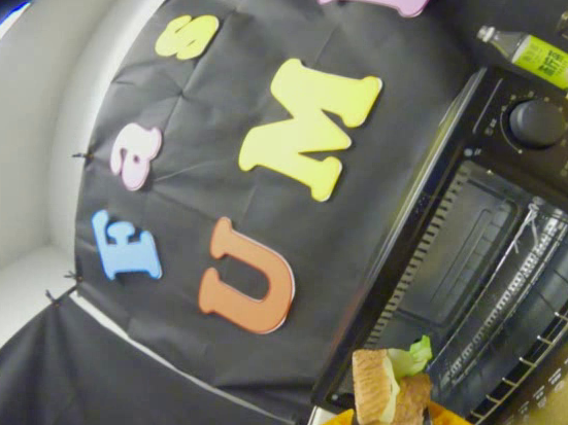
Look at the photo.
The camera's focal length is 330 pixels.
Range to point [165, 277]?
1) 46.3 centimetres 2) 98.4 centimetres 3) 209.1 centimetres
Answer: 2
Range to point [548, 168]?
1) 7.5 centimetres 2) 16.4 centimetres
Answer: 2
What's the distance between point [179, 342] and point [488, 171]?
1) 102.6 centimetres 2) 179.2 centimetres 3) 58.7 centimetres
Answer: 1
how much deeper in the frame is point [255, 182] than point [374, 95]
1) 14.6 centimetres 2) 7.3 centimetres
Answer: 1
Say the depth of point [488, 171].
1) 18.3 centimetres 2) 12.2 centimetres
Answer: 1
Tell me the distance from the viewpoint to point [378, 304].
1) 8.2 centimetres 2) 13.2 centimetres 3) 21.4 centimetres 4) 5.0 centimetres
Answer: 3
what is distance of point [179, 342] to the camera
1) 45.1 centimetres 2) 10.1 centimetres 3) 95.1 centimetres 4) 21.4 centimetres
Answer: 3
